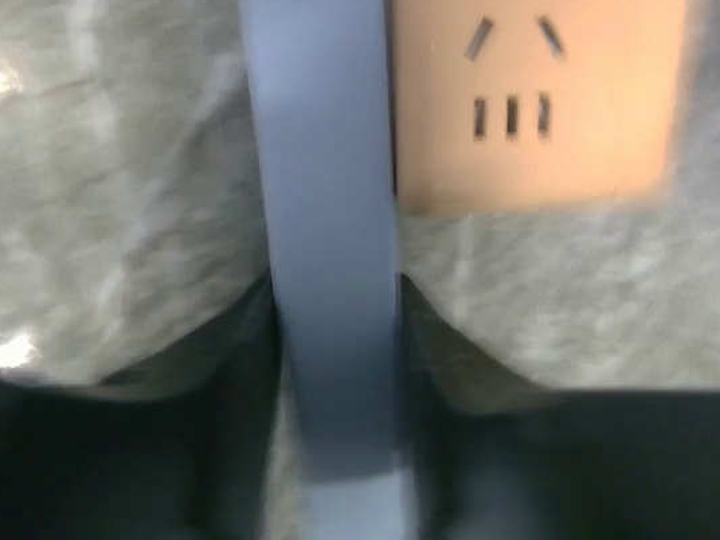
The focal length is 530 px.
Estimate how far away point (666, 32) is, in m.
0.10
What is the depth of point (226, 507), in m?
0.07
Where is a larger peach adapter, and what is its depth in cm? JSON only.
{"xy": [542, 42], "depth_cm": 9.5}
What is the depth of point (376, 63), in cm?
9.7
